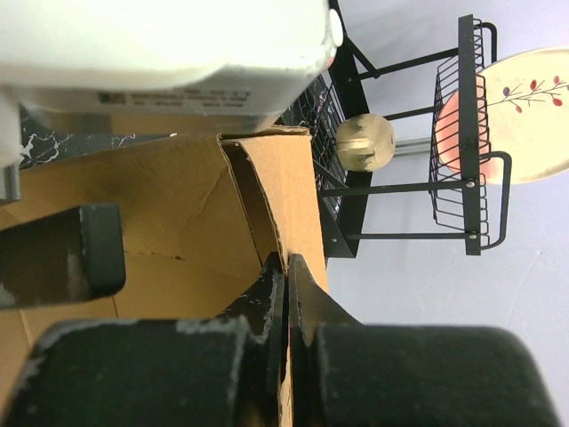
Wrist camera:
Please compare the surface at <550, 53> and the surface at <372, 158> and say which is nearer to the camera. -> surface at <550, 53>
In this picture, how far from the camera is the surface at <372, 70>? Give it in inches. Leave out the unit. -> 22.8
Find the distance between the surface at <547, 219> and the camera. Give it in inches. Leave out the unit. -> 22.2
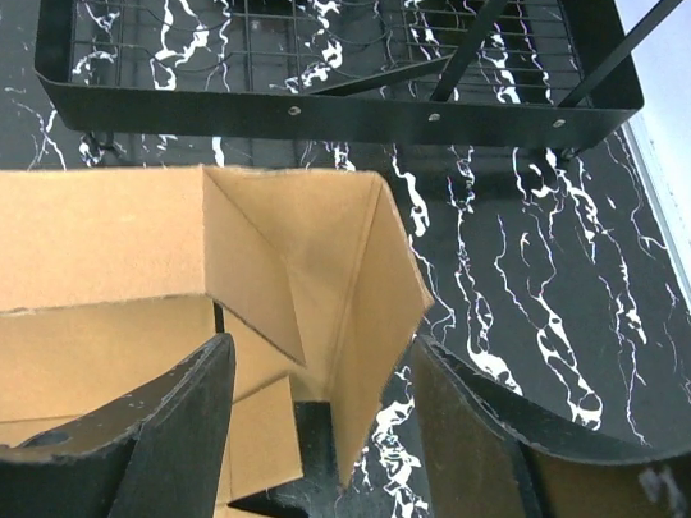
Please compare the surface at <481, 457> and the surface at <485, 165> and say which is nearer to the camera. -> surface at <481, 457>
In this picture, how far from the camera is the surface at <127, 374>? Give it in inches. Leave out the unit. -> 10.3
Find the distance between the surface at <166, 8> and the camera. Give it in inches. Leave out the unit. -> 15.9
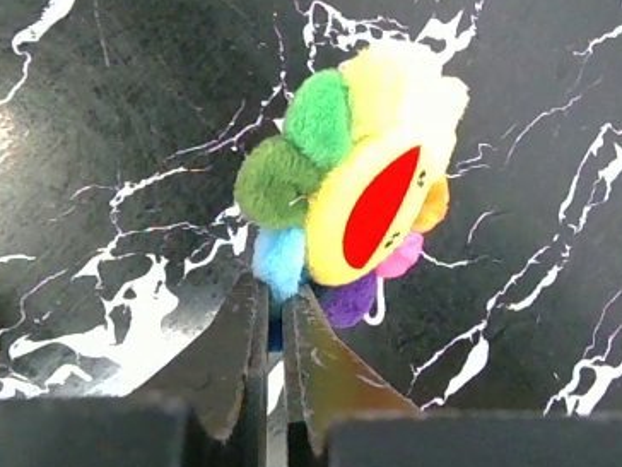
Please compare the surface at <409, 300> and the surface at <43, 228> and say which is nearer to the camera. -> surface at <43, 228>
In this picture, how far from the camera is the surface at <246, 19>? Give it in inches. Leave out the unit. -> 8.9
Find the distance between the surface at <41, 170> and the camera. Give it in inches. Leave out the unit. -> 8.4
